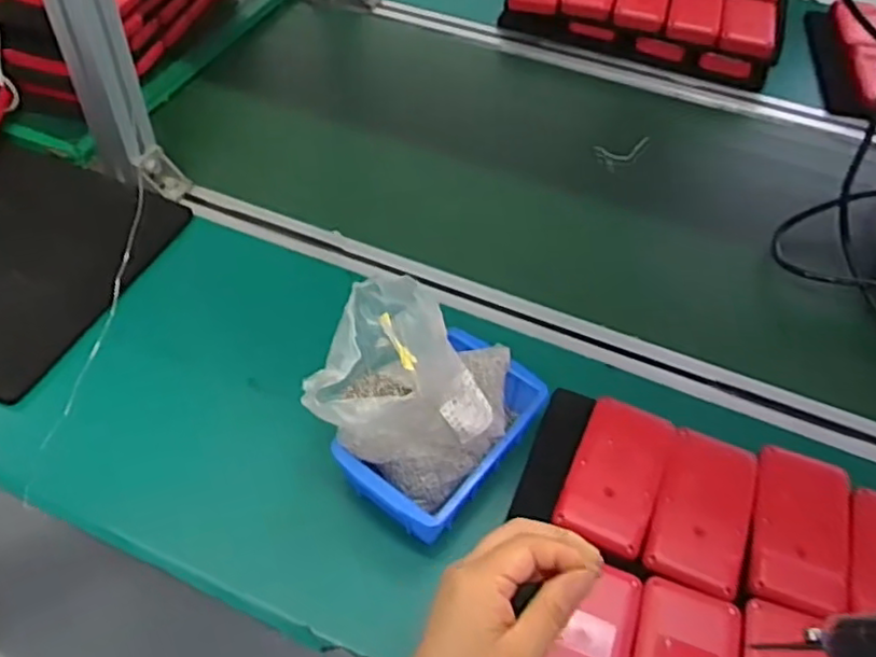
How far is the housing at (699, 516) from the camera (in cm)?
51.1
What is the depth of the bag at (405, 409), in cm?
49.3
